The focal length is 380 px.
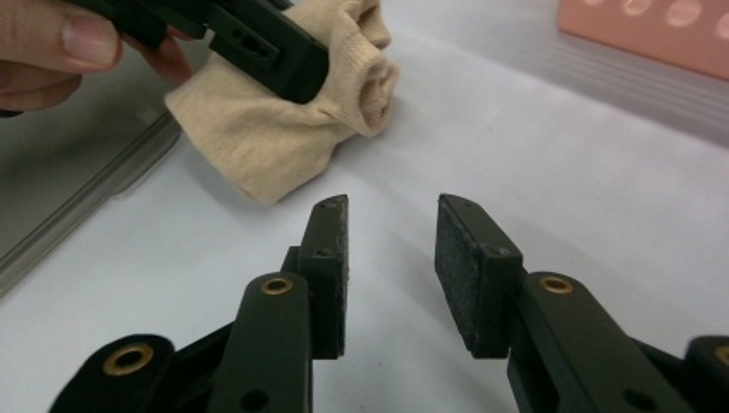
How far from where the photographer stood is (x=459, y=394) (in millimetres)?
108

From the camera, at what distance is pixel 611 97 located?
145 millimetres

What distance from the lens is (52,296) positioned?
0.157 m

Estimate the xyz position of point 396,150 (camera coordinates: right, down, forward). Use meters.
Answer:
(0.014, -0.023, 0.155)

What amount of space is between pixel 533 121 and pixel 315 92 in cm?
8.6

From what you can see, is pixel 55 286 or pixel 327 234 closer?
pixel 327 234

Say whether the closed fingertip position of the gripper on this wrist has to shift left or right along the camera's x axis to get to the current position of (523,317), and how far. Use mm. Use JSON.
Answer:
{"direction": "right", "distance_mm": 21}

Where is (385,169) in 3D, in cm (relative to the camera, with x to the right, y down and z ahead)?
(0.9, -1.5, 15.1)

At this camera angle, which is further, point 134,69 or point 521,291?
point 134,69

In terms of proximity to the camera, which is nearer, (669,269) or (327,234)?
(327,234)

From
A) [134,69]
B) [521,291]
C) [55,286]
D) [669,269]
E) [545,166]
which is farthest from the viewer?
[134,69]

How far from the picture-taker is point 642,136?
5.28 inches

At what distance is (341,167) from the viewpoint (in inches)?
6.18

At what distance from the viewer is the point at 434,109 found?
0.529 feet

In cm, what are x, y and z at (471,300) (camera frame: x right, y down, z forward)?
(2.2, 1.9, 7.7)

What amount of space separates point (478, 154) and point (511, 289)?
0.082m

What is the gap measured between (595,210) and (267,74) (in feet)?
0.400

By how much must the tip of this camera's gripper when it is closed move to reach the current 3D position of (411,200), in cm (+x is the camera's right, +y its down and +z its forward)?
(1.0, -0.9, 3.0)

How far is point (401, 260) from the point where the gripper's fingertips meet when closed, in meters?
0.023

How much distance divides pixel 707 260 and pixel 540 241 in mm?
46

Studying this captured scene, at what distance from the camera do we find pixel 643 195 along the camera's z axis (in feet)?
0.407

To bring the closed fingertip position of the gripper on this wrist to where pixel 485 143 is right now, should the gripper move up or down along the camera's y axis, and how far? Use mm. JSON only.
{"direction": "up", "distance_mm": 31}

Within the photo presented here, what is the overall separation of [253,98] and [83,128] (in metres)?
0.133

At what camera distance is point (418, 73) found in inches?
6.83

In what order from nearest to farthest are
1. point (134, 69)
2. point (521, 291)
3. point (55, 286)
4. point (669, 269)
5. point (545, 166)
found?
1. point (521, 291)
2. point (669, 269)
3. point (545, 166)
4. point (55, 286)
5. point (134, 69)

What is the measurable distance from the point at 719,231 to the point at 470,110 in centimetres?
9.1

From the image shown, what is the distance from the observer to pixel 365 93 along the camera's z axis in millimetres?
137
